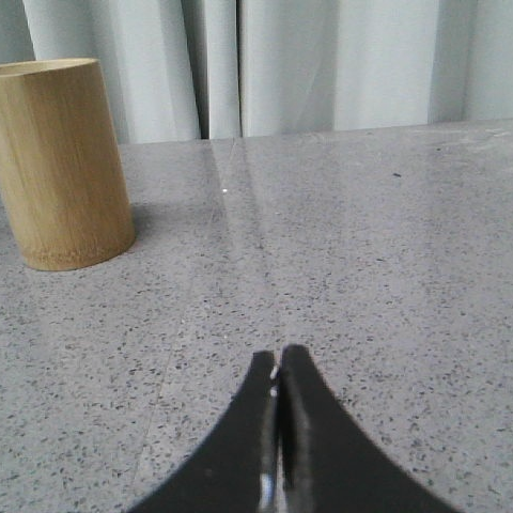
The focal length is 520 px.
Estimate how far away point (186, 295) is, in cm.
31.8
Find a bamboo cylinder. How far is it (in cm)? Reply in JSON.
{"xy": [50, 160], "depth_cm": 32.4}
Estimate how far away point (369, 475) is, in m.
0.067
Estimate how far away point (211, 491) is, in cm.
6.5
